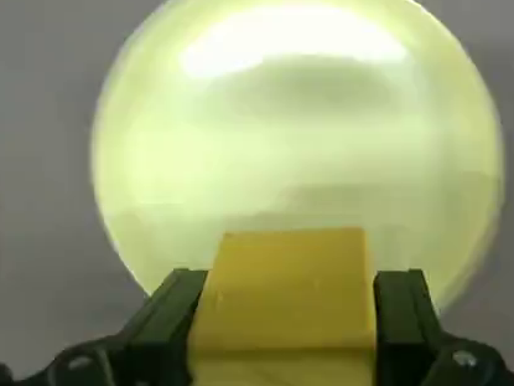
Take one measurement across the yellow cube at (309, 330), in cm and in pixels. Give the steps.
Real span: about 4.4 cm
Endpoints: (189, 336), (375, 327)
Apparent span = sqrt((375 - 189)^2 + (336 - 327)^2) = 186 px
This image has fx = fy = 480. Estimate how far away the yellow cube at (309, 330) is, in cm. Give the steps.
Distance from the camera = focal length * real span / apparent span = 480 * 4.4 / 186 = 11.4 cm
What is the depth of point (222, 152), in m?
0.23
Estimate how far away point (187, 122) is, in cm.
23.1
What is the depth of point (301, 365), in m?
0.11
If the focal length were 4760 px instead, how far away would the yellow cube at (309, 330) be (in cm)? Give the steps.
Distance from the camera = focal length * real span / apparent span = 4760 * 4.4 / 186 = 112.6 cm
